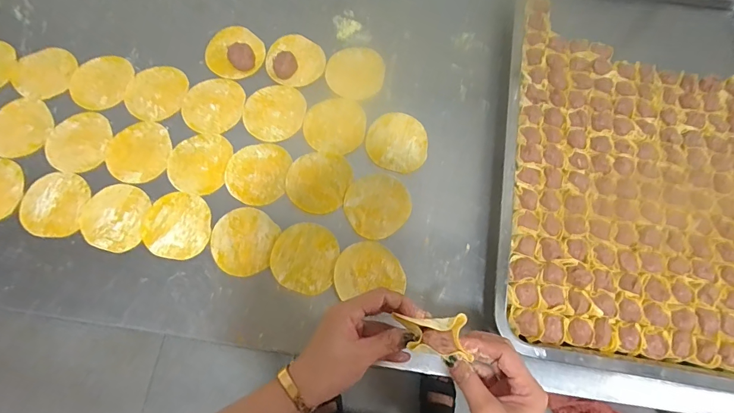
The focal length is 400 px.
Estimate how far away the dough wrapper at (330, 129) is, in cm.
53.1
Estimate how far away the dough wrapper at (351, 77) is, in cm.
55.9
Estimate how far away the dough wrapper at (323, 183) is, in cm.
50.8
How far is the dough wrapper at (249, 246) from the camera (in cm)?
48.3
